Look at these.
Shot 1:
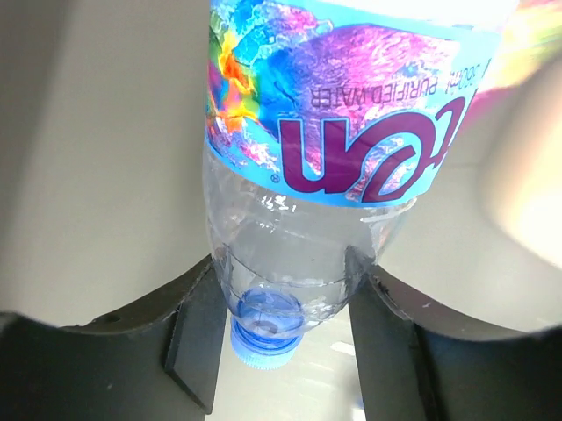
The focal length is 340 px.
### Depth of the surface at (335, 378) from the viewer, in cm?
Approximately 31.2 centimetres.

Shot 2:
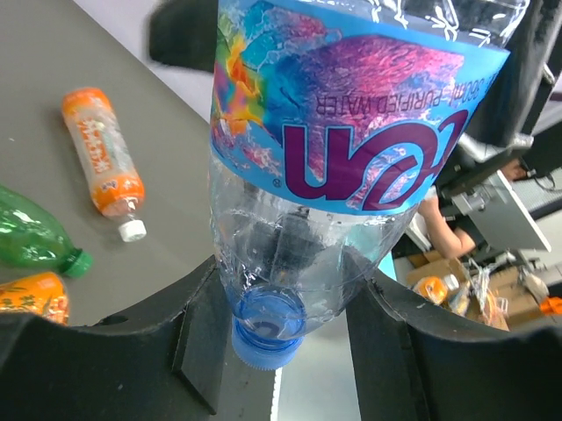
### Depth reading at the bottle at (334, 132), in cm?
I'd say 6.5 centimetres.

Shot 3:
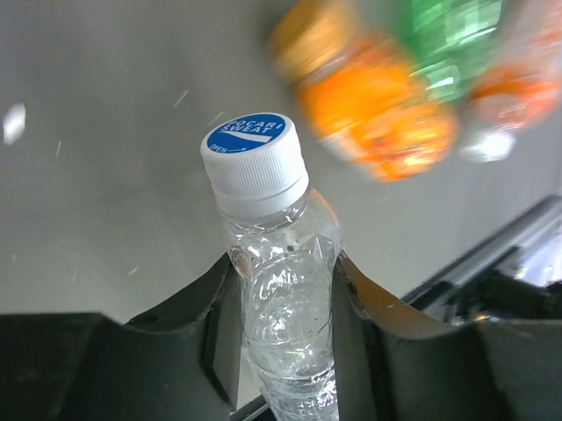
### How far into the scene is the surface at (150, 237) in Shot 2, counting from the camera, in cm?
About 50.2 centimetres from the camera.

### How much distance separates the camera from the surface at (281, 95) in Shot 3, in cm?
Approximately 20.3 centimetres.

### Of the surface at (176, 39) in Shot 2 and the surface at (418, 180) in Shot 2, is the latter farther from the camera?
no

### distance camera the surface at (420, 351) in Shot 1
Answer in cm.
4.5 centimetres, roughly.

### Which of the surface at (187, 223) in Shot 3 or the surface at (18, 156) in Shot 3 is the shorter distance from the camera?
The surface at (18, 156) in Shot 3 is closer.

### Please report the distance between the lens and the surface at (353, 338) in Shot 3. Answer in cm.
I'd say 8.2 centimetres.

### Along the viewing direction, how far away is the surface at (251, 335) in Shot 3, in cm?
It's roughly 13.7 centimetres from the lens.

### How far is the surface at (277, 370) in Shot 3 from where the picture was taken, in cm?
That's 14.7 centimetres.

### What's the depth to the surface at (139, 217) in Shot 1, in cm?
About 27.1 centimetres from the camera.

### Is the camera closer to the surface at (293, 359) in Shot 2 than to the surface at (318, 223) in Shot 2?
no

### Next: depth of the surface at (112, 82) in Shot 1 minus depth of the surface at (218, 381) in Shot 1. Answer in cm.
About 16.4 centimetres further away.

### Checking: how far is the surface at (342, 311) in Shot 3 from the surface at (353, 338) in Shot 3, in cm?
Roughly 1.8 centimetres in a straight line.

